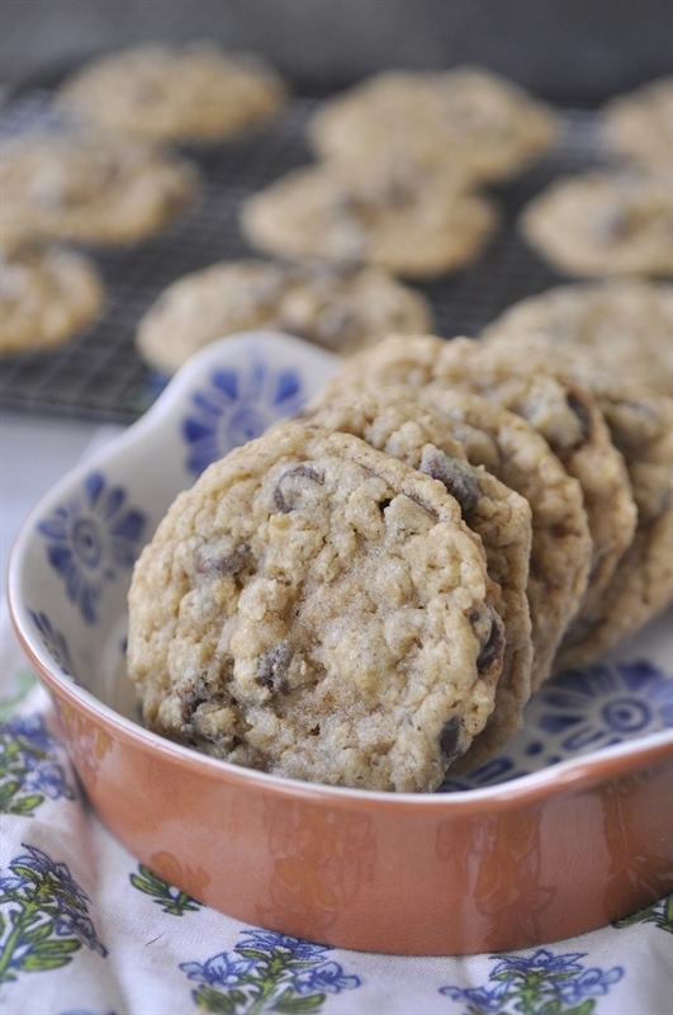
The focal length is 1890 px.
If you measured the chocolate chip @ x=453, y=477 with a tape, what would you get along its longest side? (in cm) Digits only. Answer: 1.3
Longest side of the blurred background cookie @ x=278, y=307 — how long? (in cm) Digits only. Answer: 8.8
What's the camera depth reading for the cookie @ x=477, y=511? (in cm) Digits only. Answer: 34.4
